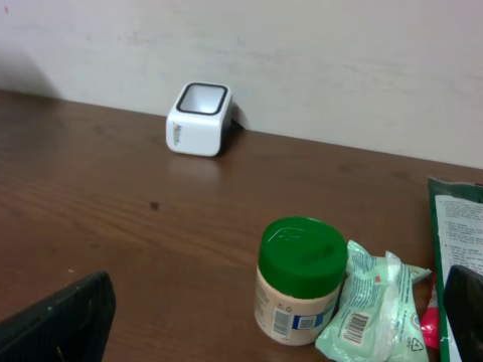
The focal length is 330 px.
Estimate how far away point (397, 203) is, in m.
0.452
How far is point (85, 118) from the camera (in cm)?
62.4
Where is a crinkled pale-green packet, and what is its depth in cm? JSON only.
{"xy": [372, 331], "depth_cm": 24.7}
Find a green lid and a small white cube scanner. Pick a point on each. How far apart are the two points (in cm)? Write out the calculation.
Green lid: pixel (303, 247), depth ≈ 23.8 cm
Small white cube scanner: pixel (198, 121), depth ≈ 50.2 cm
Gap across the image ≈ 19.6 cm
Depth gap = 50.2 − 23.8 = 26.4 cm
Total distance = √(gap across the image² + depth gap²) = √(19.6² + 26.4²) = 32.9 cm
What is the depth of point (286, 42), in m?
0.546
